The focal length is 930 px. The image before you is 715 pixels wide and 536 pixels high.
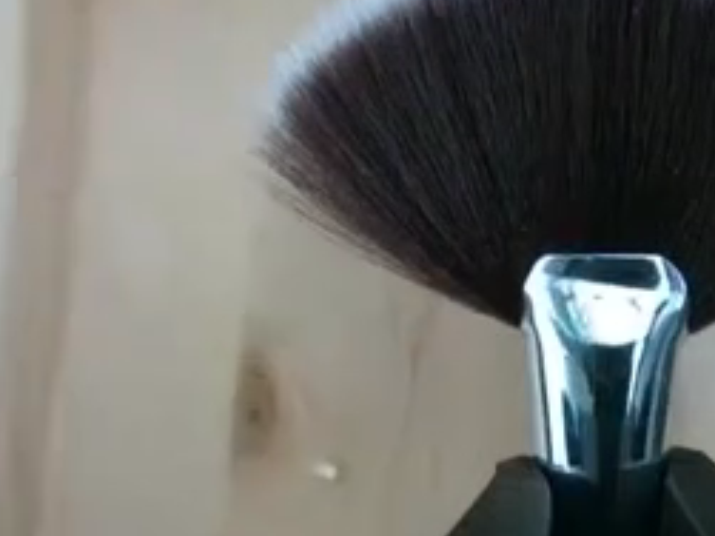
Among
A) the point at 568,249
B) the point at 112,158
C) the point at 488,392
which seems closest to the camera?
the point at 568,249

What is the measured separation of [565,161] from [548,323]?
0.017m

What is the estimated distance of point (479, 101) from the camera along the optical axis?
95 millimetres

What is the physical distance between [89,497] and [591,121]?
0.112 metres

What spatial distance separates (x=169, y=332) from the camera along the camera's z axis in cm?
16.4

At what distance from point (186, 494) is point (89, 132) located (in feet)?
0.215

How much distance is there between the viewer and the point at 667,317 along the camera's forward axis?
8.9cm

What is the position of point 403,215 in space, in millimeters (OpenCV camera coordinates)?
(5, -5, 98)

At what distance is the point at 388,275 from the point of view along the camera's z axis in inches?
6.15

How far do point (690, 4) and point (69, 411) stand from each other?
12.2 centimetres

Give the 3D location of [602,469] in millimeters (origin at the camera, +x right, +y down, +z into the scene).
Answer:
(25, 20, 89)

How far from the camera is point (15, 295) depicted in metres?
0.171

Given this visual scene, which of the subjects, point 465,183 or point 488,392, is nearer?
point 465,183

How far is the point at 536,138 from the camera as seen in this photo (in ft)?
0.306

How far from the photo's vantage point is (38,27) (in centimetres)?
17.8

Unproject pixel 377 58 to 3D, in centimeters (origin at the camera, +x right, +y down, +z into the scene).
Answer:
(0.2, -2.2, 9.8)

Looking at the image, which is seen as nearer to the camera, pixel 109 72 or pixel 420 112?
pixel 420 112

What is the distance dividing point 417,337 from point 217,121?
0.052 m

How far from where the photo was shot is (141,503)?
0.527ft

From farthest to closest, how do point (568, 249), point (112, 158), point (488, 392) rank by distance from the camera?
point (112, 158) → point (488, 392) → point (568, 249)

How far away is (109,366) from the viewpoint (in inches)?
6.52
